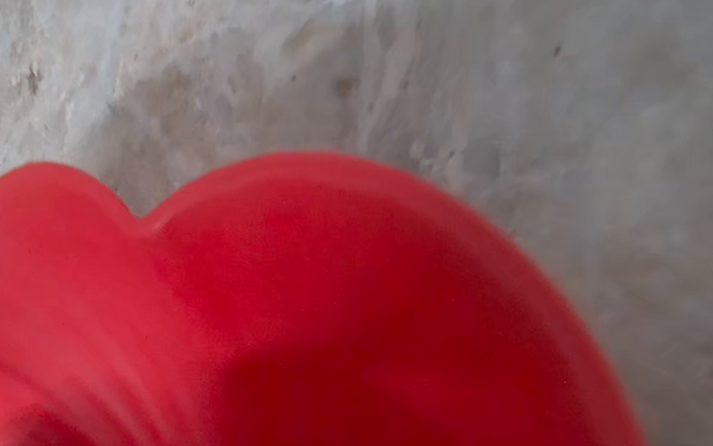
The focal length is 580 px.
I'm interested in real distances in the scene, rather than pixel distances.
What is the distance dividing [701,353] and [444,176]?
0.051 m

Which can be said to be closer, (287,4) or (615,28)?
(615,28)

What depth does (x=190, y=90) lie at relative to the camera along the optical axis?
0.162 metres

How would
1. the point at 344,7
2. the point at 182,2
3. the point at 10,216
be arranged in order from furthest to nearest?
the point at 182,2, the point at 344,7, the point at 10,216

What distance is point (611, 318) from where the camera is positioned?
0.113m

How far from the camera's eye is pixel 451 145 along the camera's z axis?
12.9 centimetres

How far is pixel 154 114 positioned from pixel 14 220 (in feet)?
0.200

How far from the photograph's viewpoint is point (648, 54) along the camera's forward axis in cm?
11.8

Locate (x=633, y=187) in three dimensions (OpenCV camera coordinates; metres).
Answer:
(0.043, -0.004, 0.115)

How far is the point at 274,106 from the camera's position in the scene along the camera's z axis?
5.87 inches

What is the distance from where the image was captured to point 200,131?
0.520 ft

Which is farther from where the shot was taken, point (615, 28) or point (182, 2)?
point (182, 2)

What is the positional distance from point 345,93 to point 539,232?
0.166 ft

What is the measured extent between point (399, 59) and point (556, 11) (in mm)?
28

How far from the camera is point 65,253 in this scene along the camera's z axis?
11.6 cm

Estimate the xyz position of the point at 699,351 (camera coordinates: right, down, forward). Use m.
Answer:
(0.052, 0.020, 0.107)

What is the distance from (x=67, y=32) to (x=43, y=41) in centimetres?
1.3

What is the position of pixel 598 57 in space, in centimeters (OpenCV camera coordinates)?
(3.8, -2.4, 12.1)

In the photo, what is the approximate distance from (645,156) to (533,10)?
32 millimetres

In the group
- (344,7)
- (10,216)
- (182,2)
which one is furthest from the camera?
(182,2)

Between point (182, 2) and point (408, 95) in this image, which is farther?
point (182, 2)

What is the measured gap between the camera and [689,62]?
0.115 metres

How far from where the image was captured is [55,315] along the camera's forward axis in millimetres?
125
